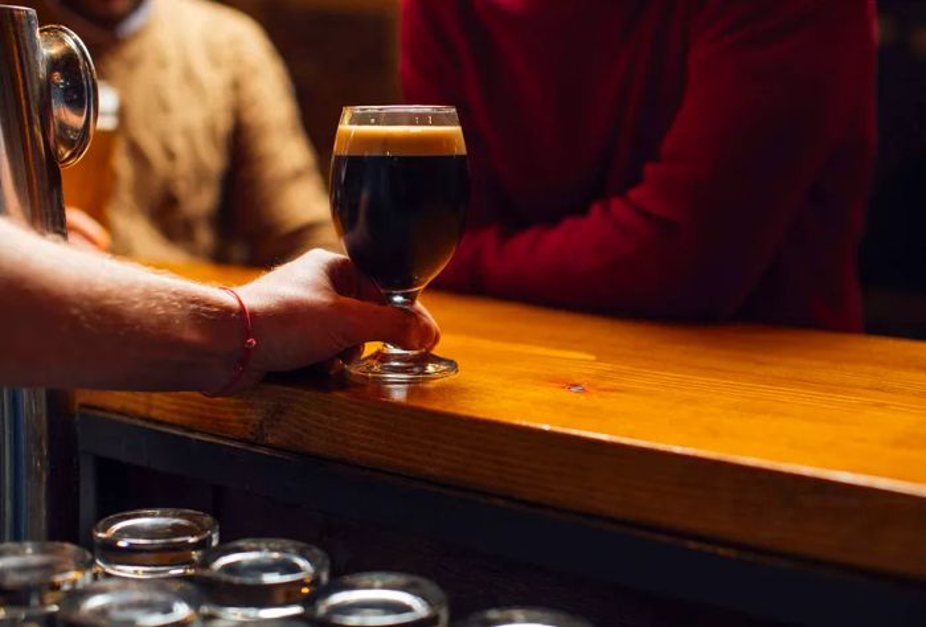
Question: Which one's nearer, the glass rim at [266, 545] or the red string bracelet at [244, 351]?
Answer: The glass rim.

Question: How do pixel [720, 155] and the beer glass at [400, 214] compare, which is closer to the camera?
Answer: The beer glass at [400, 214].

Question: Please verify whether the lens is less than 3 m from pixel [128, 405].
Answer: Yes.

Question: How far from the red string bracelet at [244, 351] is the glass rim at [266, 545]?
Answer: 0.22 m.

